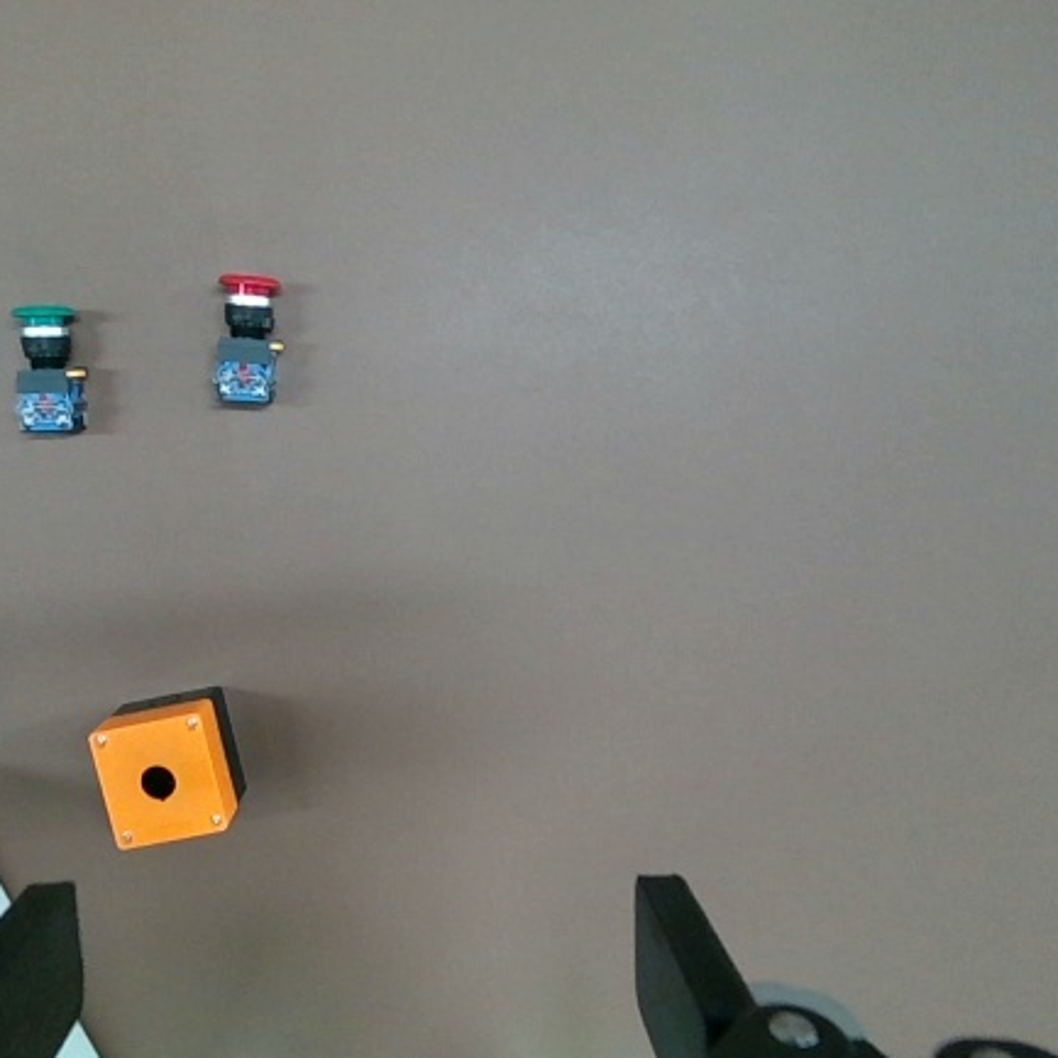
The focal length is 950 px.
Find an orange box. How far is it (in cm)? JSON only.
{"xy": [167, 766], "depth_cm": 57.9}
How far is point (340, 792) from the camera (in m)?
0.647
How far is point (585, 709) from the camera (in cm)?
63.6
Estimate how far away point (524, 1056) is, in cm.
67.4
